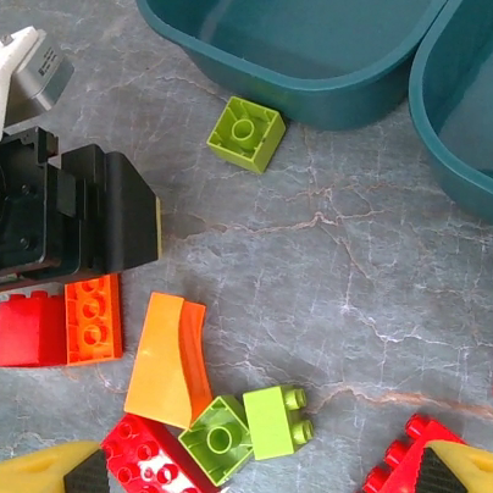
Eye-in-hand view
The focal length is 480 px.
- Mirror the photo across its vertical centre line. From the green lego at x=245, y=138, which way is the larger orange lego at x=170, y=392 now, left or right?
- Right.
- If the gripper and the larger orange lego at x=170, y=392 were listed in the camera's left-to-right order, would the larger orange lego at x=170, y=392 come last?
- No.
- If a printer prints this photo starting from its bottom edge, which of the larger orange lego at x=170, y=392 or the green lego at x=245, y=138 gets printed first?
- The larger orange lego.
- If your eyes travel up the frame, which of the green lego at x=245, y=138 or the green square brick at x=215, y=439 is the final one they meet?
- The green lego.
